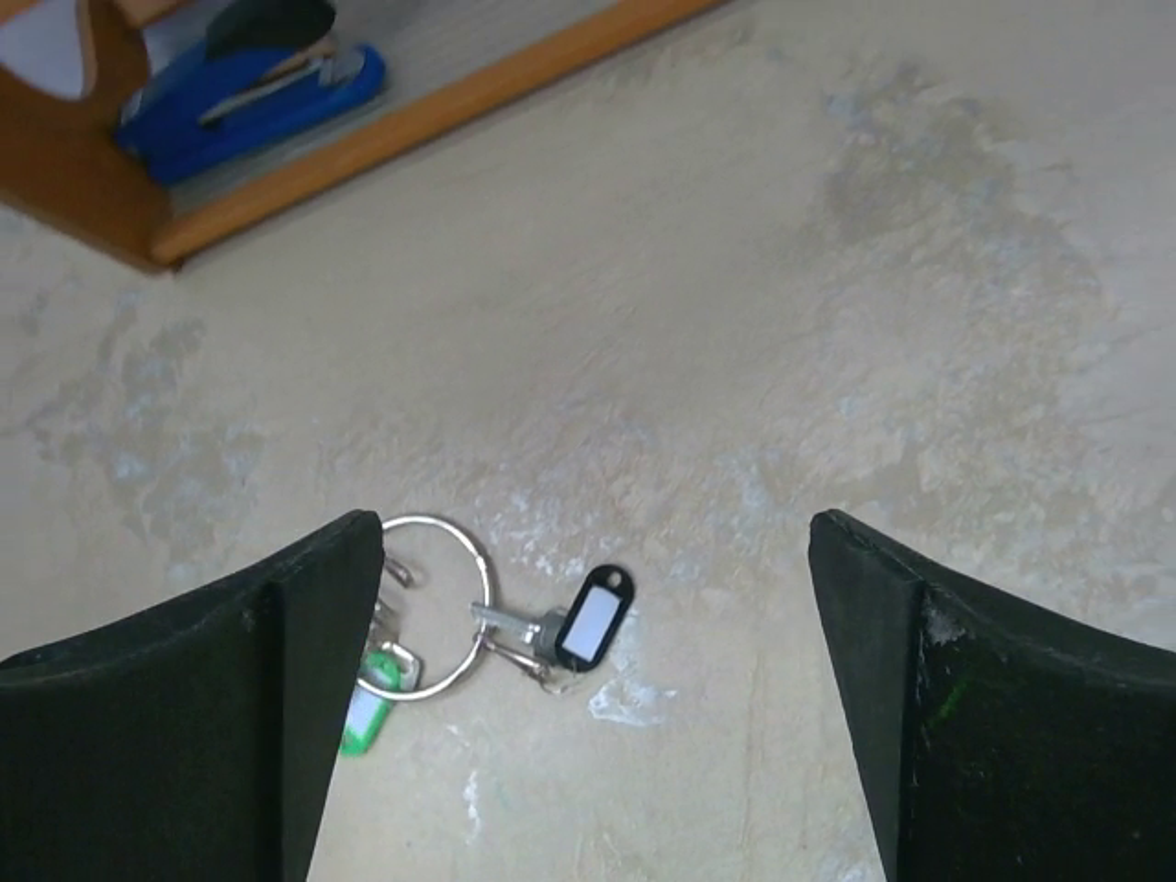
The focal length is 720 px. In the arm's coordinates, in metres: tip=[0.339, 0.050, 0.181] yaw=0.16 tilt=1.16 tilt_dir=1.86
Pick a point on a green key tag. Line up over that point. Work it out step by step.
Green key tag: at (370, 708)
Where the gripper would land: (712, 582)
Gap right in the image ≈ -0.159 m
Gap up in the image ≈ -0.053 m
Image right, in the arm's axes = (cos(yaw), sin(yaw)) = (cos(0.16), sin(0.16)) = (0.987, 0.159)
Image up, in the arm's axes = (-sin(yaw), cos(yaw)) = (-0.159, 0.987)
Move = gap right × image right + gap up × image up = -0.159 × (0.987, 0.159) + (-0.053) × (-0.159, 0.987) = (-0.149, -0.078) m
New position = tip + move = (0.339, 0.050) + (-0.149, -0.078) = (0.190, -0.028) m
Length of the move = √((-0.149)² + (-0.078)²) = 0.168 m
Lined up before the move (within 0.02 m)? 0.168 ≥ 0.02, so no
